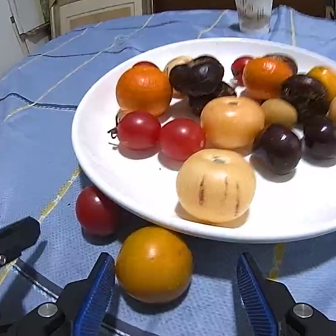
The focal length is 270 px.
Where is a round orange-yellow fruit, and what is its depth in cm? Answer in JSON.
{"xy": [154, 270], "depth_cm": 11.2}
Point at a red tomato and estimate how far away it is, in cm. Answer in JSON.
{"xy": [96, 210], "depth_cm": 14.8}
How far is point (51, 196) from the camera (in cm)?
19.3
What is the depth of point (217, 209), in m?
0.123
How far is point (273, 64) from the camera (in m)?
0.199
